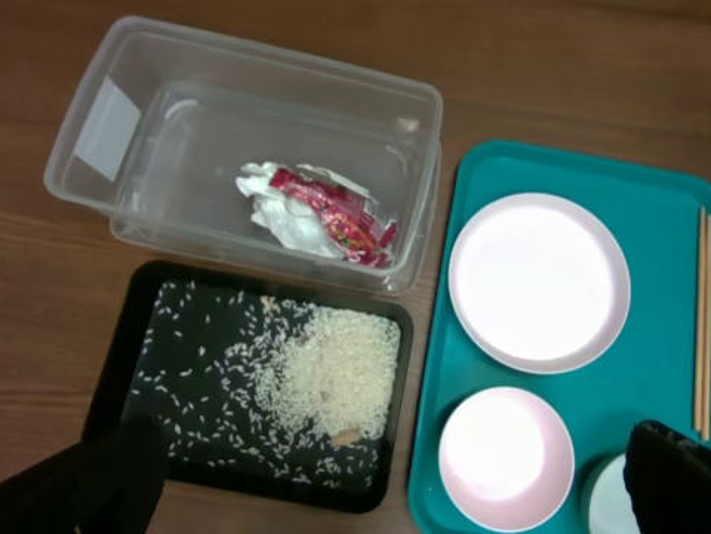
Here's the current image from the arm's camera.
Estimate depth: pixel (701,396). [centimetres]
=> That's 45.2 centimetres.
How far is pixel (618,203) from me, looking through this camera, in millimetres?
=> 505 millimetres.
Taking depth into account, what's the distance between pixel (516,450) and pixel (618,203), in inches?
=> Just about 11.3 inches.
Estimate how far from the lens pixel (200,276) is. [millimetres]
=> 496 millimetres from the camera.
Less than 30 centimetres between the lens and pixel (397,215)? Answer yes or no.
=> No.
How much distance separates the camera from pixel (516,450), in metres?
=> That's 0.440 metres.
